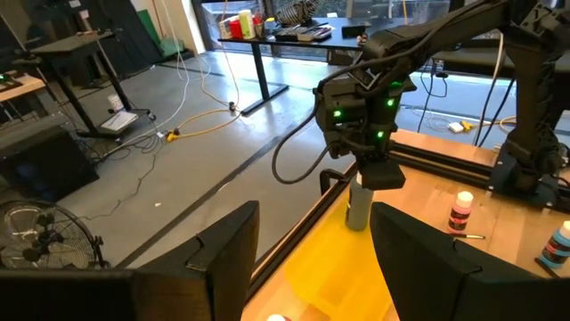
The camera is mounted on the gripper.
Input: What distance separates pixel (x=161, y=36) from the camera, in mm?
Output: The camera is 4931 millimetres from pixel (x=161, y=36).
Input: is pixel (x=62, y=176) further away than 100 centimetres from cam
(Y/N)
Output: Y
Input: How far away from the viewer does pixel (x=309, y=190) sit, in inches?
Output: About 80.5 inches.
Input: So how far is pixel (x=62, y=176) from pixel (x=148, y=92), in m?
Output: Around 2.066 metres.
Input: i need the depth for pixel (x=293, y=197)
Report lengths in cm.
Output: Around 200.7 centimetres.
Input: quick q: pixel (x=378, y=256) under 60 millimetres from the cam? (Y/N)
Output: N
